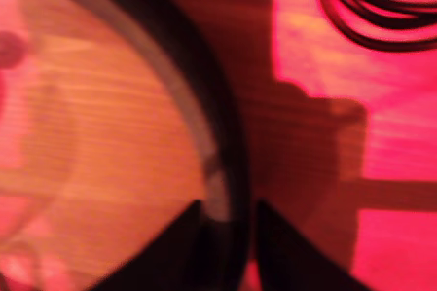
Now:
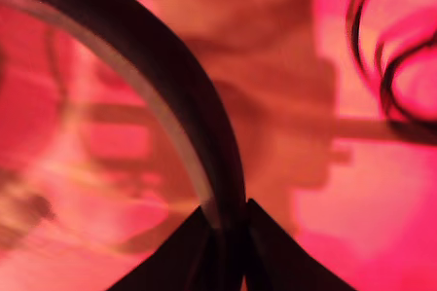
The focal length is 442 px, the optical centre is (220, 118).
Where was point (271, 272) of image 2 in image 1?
on the gripper
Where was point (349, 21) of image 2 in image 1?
out of view
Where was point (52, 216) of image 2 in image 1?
out of view
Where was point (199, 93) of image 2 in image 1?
moved
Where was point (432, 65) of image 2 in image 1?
out of view
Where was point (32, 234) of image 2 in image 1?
out of view
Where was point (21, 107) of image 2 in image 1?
out of view
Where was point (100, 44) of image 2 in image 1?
moved
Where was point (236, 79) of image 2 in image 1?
out of view
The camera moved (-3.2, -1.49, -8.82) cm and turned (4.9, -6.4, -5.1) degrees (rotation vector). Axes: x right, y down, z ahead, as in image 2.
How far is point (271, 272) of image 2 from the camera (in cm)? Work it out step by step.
Match in image 1: it moves with the camera, so can't triangulate
Estimated depth ≈ 8.9 cm
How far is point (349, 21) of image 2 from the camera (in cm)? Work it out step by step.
Match in image 1: out of view, so can't triangulate
Estimated depth ≈ 20.3 cm
